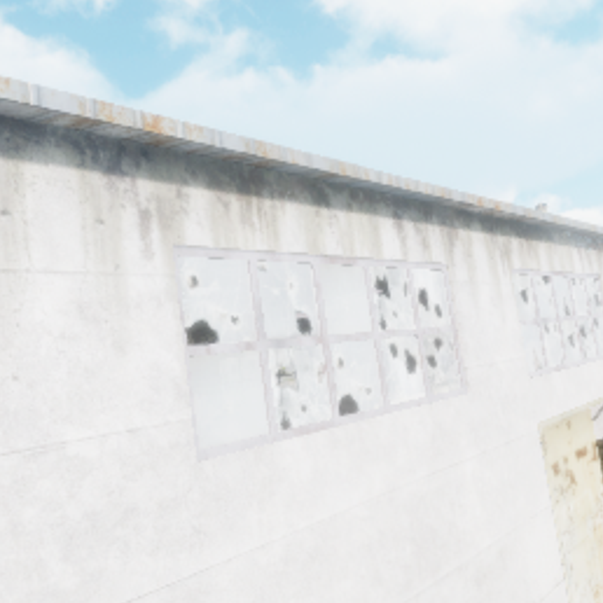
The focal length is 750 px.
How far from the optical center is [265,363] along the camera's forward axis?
8403 millimetres

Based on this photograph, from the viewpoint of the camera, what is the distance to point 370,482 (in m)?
9.34

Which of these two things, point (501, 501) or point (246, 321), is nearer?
point (501, 501)

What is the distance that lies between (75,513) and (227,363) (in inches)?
2374

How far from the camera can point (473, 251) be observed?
12627mm

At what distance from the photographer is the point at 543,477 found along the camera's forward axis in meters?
13.2

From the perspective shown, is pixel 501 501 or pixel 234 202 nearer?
pixel 234 202

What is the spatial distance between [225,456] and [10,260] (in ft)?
8.95

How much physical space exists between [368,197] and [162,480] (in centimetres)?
497

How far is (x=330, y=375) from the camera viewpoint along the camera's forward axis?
9.21 m

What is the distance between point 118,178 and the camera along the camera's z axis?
7284 mm

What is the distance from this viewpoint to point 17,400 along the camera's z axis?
6246 millimetres

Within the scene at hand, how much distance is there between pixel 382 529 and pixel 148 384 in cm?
383

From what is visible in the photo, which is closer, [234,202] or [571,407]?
[234,202]

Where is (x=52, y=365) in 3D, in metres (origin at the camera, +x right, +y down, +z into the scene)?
(-1.91, 0.49, 6.50)

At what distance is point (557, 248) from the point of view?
52.1ft

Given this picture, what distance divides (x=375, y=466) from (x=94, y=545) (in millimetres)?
3905

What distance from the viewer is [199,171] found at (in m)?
8.07

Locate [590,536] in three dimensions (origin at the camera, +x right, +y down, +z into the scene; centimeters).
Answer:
(575, 466, 1428)

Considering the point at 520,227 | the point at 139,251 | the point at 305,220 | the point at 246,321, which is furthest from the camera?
the point at 246,321

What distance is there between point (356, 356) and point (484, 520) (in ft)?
75.5

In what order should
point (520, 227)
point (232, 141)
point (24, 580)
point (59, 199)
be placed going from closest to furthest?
1. point (24, 580)
2. point (59, 199)
3. point (232, 141)
4. point (520, 227)

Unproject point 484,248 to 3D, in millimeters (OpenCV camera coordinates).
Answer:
(3332, -944, 13003)
